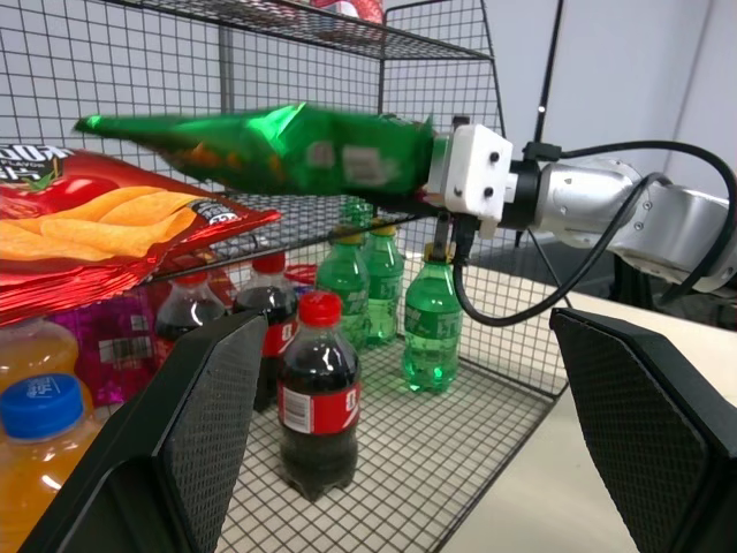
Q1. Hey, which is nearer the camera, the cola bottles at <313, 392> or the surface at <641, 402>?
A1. surface at <641, 402>

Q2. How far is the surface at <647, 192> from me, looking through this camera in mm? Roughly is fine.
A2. 285

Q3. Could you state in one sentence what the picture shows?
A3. The picture shows a robotic arm holding a green packet beside a wire rack stocked with bottled drinks and snacks.

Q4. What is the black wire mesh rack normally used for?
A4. It is normally used for storing and displaying goods.

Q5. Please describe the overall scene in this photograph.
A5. A wire mesh rack holds bottled drinks on its lower level and a large red snack bag above them. A robotic arm reaches in from the right, gripping a shiny green bag. The black fingers of another gripper are visible in the foreground.

